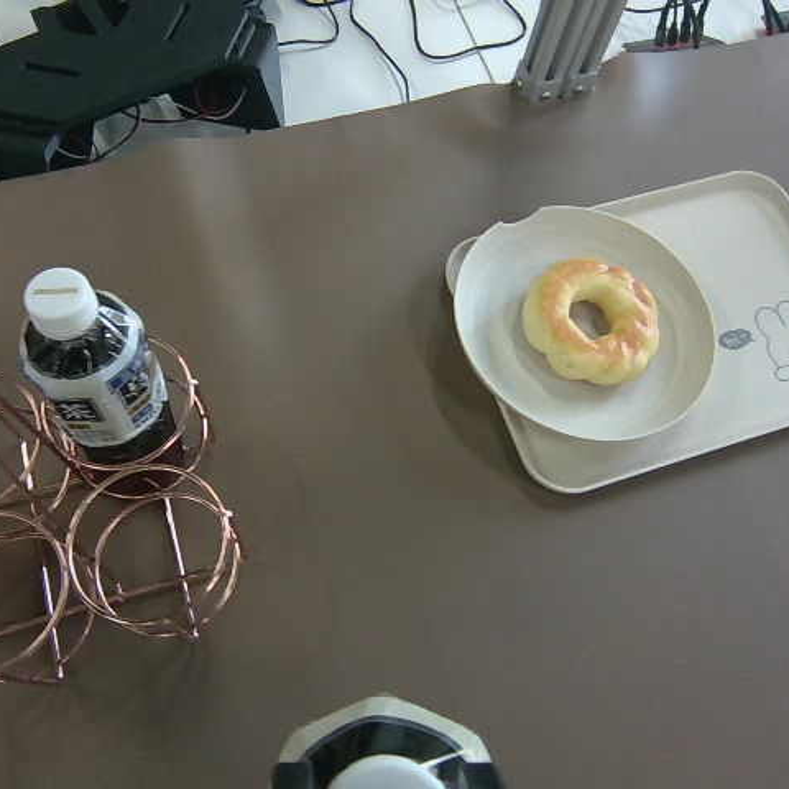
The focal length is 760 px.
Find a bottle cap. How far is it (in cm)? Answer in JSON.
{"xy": [59, 295], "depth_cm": 35.0}
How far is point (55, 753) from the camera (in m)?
0.469
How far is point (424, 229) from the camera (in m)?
0.630
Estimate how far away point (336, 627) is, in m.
0.503
